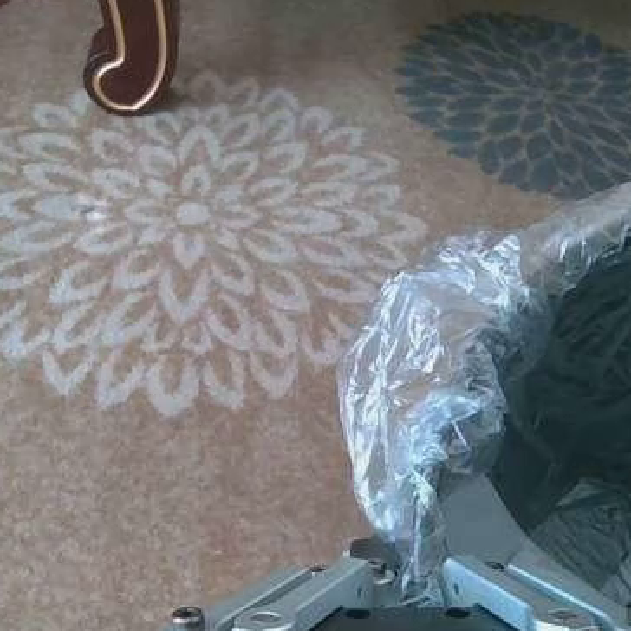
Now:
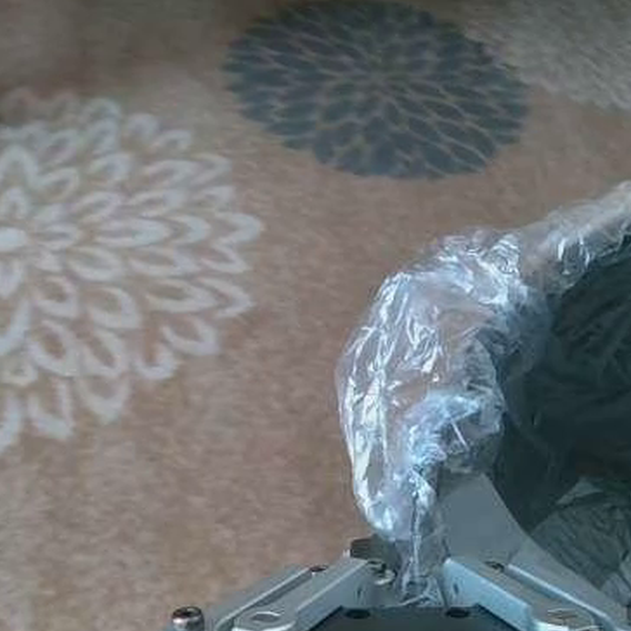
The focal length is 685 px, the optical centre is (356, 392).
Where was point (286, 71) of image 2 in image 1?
[456, 81]
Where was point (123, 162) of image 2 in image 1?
[299, 151]
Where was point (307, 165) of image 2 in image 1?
[472, 174]
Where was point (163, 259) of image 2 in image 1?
[333, 249]
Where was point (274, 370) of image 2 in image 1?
hidden
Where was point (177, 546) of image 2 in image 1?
[335, 527]
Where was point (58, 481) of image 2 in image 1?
[228, 448]
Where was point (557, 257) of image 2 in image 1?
moved
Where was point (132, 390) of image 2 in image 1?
[300, 372]
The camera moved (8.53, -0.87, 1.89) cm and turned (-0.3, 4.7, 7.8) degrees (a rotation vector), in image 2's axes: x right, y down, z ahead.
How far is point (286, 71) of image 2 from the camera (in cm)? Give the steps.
In image 1: (456, 81)
Lens distortion: small
Without the rotation = (456, 81) rotated by (0.3, -4.7, -7.8) degrees = (356, 72)
Shift in x = 356 − 286 = 70 px
Pixels from centre = 356 − 356 = 0 px
Depth = (focal length × move right − pixels from centre × move ahead) / shift = (685 × 8.53 − 0 × 1.89) / 70 = (5843.05 − 0) / 70 = 5843.05 / 70 = 83.5 cm
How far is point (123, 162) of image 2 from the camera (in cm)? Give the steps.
In image 1: (299, 151)
Lens distortion: small
Without the rotation = (299, 151) rotated by (0.3, -4.7, -7.8) degrees = (209, 158)
Shift in x = 209 − 123 = 86 px
Pixels from centre = 209 − 356 = -147 px
Depth = (focal length × move right − pixels from centre × move ahead) / shift = (685 × 8.53 − (-147) × 1.89) / 86 = (5843.05 − (-277.83)) / 86 = 6120.88 / 86 = 71.2 cm
